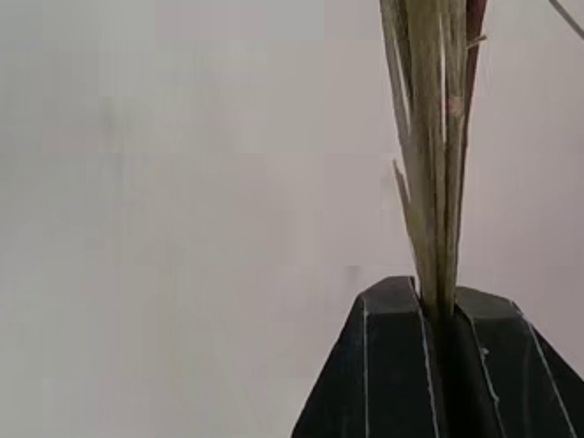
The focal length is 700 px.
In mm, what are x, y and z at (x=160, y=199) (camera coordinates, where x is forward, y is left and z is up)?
(199, 36, 5)

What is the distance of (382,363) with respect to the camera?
0.071 metres

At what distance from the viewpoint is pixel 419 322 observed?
0.254 feet

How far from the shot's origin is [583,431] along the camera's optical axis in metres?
0.063

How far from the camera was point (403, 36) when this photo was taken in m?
0.087

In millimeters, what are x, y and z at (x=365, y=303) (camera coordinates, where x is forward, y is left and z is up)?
(82, -9, -10)

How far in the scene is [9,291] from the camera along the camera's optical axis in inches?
7.62

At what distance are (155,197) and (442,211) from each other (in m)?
0.127

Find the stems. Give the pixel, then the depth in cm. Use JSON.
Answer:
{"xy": [431, 80], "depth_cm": 8.6}

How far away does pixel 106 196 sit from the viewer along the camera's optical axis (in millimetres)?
201

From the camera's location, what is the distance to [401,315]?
79 mm

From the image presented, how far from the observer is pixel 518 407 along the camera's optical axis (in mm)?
65
